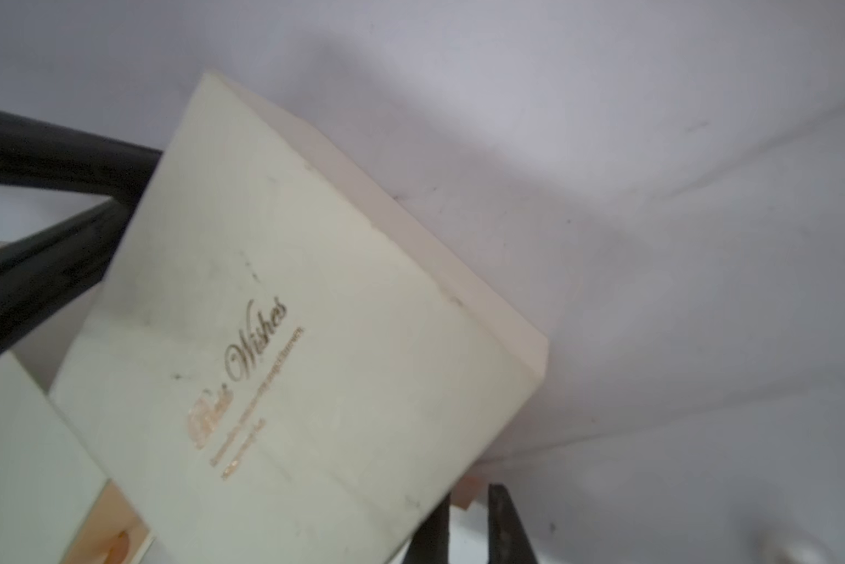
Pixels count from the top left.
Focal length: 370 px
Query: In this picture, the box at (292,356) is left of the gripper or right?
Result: left
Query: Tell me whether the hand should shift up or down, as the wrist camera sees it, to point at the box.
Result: up
